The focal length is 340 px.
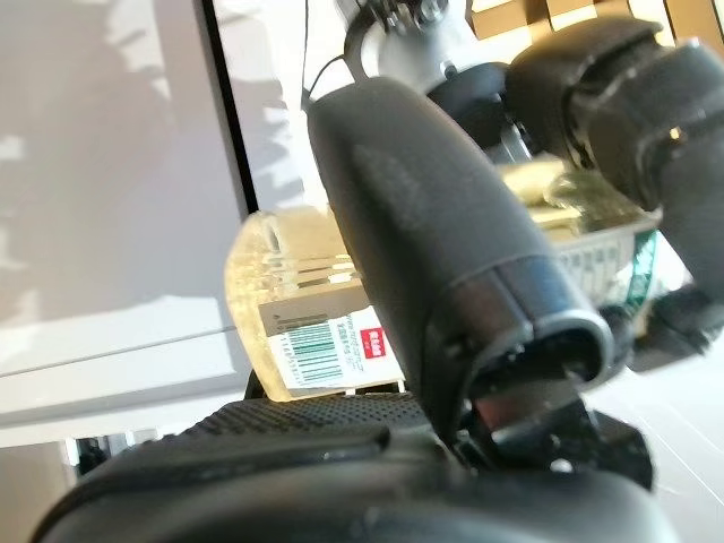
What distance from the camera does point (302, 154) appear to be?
26.3 cm

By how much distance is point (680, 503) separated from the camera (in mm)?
240

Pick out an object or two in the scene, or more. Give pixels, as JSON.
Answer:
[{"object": "bottle", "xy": [298, 300]}]

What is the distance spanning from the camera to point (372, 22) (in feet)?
0.544

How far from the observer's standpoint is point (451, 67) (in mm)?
160

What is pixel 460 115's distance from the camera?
16.0 cm
